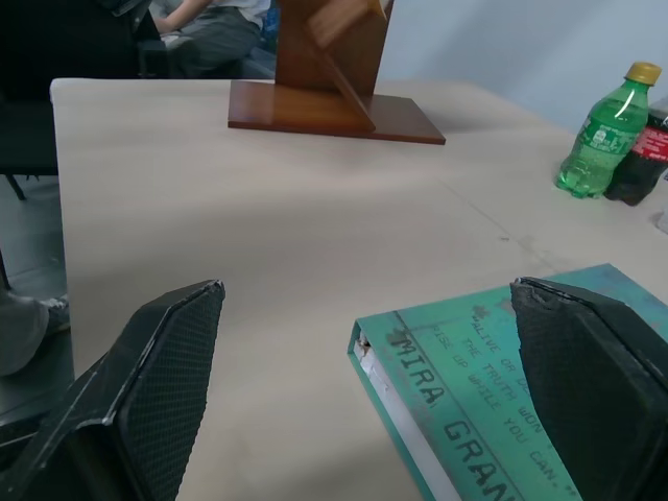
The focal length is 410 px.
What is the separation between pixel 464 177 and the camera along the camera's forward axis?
0.507 m

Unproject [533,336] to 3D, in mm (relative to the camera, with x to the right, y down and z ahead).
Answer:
(46, 20, 90)

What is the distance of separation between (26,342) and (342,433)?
0.994m

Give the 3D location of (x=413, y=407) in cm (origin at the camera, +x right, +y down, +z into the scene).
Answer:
(4.6, 8.8, 22.2)

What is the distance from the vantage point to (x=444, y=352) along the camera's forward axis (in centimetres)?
25.3

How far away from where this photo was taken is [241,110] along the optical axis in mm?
562

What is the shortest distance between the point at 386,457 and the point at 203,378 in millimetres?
169

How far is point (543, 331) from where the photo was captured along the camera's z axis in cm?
8.6

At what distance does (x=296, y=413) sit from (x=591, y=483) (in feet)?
0.608

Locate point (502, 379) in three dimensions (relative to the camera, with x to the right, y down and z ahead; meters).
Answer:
(0.103, 0.078, 0.241)

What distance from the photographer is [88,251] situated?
0.319 m

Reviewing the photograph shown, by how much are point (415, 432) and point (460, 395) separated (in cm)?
3.6

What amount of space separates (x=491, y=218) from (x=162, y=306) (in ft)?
1.362

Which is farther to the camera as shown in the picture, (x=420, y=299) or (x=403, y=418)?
(x=420, y=299)

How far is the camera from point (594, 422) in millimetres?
68

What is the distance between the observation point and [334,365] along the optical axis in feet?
0.863

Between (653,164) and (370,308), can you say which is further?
(653,164)

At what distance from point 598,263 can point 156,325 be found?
442 mm

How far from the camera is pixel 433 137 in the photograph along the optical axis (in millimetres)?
575

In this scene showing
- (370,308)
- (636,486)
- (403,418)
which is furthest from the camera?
(370,308)

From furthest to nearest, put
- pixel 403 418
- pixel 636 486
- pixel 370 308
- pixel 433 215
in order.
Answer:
pixel 433 215 → pixel 370 308 → pixel 403 418 → pixel 636 486

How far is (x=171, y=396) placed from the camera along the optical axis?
7.1 centimetres

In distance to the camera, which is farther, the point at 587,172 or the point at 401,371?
the point at 587,172
